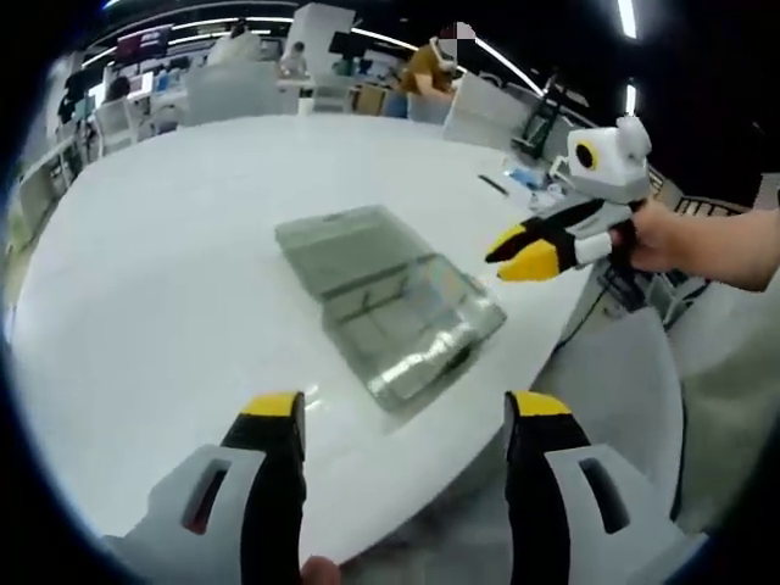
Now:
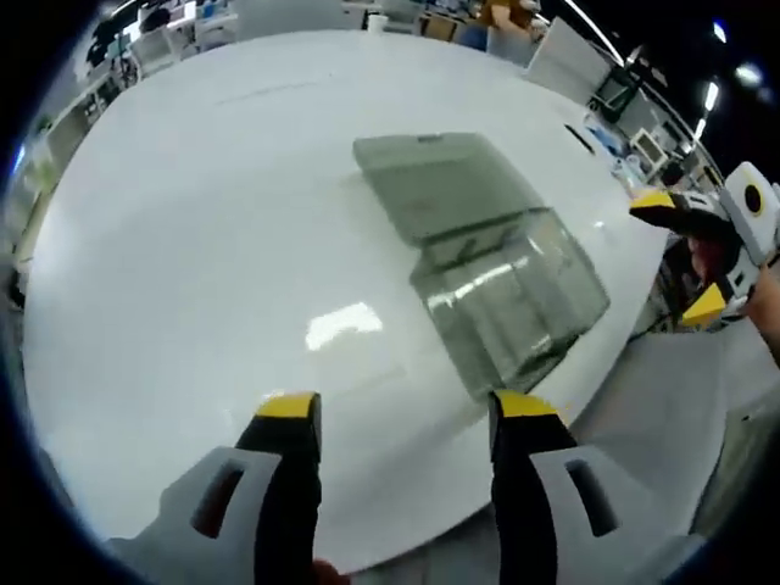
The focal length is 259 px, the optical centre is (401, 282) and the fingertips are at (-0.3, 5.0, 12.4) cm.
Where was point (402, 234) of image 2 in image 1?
[312, 296]
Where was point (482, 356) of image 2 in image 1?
[388, 380]
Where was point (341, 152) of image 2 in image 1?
[265, 236]
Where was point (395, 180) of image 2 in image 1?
[307, 254]
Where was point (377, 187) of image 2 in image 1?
[293, 261]
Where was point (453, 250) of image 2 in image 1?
[356, 302]
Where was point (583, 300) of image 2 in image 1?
[478, 321]
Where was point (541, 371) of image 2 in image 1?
[443, 385]
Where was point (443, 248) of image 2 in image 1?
[342, 300]
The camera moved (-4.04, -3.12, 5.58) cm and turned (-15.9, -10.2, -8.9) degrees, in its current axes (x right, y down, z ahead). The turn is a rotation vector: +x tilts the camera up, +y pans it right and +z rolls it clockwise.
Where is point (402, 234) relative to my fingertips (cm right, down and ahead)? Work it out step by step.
Match in image 1: (312, 296)
Lens distortion: too large to triangulate
Depth by eye ≈ 17.4 cm
Right of the camera = (x - centre x) * depth / focal length = (402 - 401) * 17.4 / 259 = 0.1 cm
Down from the camera = (y - centre y) * depth / focal length = (234 - 282) * 17.4 / 259 = -3.2 cm
From the fingertips = (right, down, depth) - fingertips = (0.1, -3.2, 17.4) - (-0.3, 5.0, 12.4) = (0.4, -8.2, 5.0) cm
Between the fingers? no
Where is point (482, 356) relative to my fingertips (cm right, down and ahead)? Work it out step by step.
Match in image 1: (388, 380)
Lens distortion: too large to triangulate
Depth by eye ≈ 18.8 cm
Right of the camera ≈ 6.2 cm
Down from the camera ≈ 5.7 cm
From the fingertips = (right, down, depth) - fingertips = (6.2, 5.7, 18.8) - (-0.3, 5.0, 12.4) = (6.5, 0.7, 6.4) cm
Between the fingers? no
